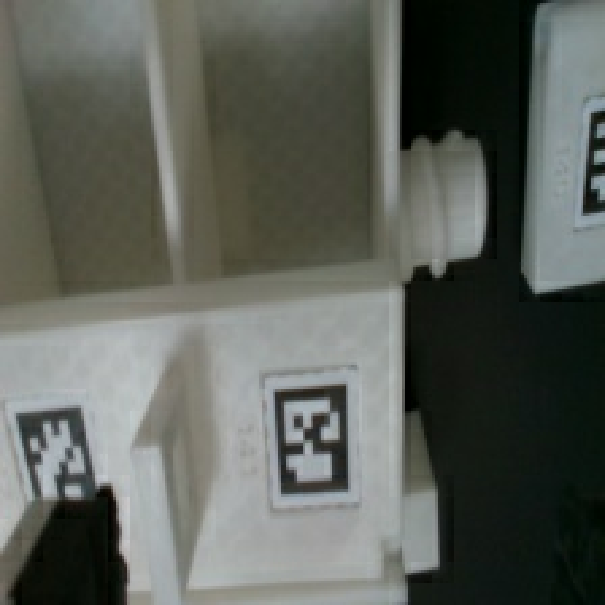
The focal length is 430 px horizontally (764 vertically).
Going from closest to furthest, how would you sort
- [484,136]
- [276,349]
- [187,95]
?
[276,349] → [187,95] → [484,136]

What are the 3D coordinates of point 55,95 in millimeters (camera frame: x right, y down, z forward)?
(-91, -41, 155)

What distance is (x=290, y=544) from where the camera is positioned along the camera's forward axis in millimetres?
127

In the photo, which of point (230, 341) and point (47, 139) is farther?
point (47, 139)

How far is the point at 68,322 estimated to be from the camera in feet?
0.38

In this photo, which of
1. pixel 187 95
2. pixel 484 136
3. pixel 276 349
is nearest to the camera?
pixel 276 349

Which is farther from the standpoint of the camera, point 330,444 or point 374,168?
point 374,168

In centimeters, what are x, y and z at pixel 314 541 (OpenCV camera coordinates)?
(0.2, 4.1, 12.6)

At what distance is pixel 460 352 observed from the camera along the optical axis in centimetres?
17.4

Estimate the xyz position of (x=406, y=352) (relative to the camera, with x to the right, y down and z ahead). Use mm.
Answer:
(41, 13, 175)

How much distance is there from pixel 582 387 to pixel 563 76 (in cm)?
7.8

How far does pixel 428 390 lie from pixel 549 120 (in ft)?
0.24

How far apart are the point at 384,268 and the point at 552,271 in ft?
0.26

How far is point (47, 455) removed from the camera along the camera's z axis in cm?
12.4

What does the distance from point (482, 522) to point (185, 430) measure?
141 mm

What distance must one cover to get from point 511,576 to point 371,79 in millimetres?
147

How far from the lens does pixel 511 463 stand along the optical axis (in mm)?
186

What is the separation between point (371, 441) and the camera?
4.65 inches

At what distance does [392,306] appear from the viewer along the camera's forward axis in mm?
109

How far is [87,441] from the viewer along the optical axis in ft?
0.40

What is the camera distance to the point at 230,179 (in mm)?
160

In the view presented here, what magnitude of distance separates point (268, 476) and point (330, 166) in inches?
2.74

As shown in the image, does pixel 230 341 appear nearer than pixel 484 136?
Yes
